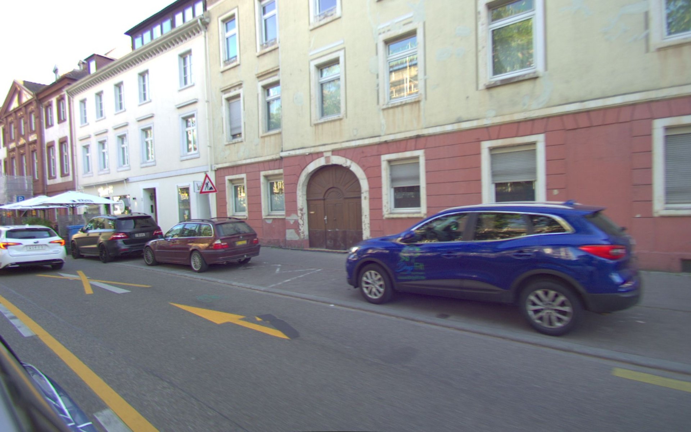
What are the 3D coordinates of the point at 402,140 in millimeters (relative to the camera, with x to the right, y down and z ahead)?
(1839, -2110, 10563)

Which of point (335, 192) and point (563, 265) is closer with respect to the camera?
point (563, 265)

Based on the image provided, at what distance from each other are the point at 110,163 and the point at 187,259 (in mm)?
16321

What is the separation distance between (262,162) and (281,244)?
11.0 ft

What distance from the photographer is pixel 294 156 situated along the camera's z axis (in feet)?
43.4

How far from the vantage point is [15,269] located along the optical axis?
9.58 m

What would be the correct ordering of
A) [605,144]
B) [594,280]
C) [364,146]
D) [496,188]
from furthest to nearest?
[364,146] → [496,188] → [605,144] → [594,280]

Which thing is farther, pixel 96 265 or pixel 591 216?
pixel 96 265

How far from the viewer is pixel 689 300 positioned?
217 inches

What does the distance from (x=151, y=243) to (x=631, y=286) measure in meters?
11.9

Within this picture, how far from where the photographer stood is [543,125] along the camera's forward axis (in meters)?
8.37

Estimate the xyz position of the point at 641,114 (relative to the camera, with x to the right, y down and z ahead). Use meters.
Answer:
(6.14, -1.98, 7.31)

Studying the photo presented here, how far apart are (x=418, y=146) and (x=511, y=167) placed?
101 inches

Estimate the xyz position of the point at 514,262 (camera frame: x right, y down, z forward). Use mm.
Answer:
(2239, 605, 4624)

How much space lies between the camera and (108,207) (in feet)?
77.1

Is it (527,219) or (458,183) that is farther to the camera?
(458,183)

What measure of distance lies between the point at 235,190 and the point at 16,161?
91.4ft

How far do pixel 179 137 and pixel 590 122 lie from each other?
1714 cm

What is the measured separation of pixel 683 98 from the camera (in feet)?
22.8

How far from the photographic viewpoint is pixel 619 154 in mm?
7551

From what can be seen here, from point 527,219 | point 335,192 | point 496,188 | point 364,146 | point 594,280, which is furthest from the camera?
point 335,192

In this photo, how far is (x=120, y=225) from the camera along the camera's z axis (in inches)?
507

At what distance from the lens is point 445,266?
17.1 ft
